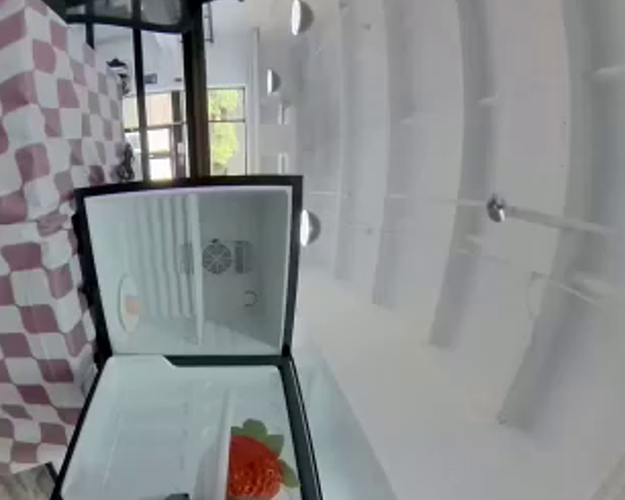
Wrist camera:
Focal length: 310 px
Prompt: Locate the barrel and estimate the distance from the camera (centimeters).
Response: No barrel in view, so I can't say.

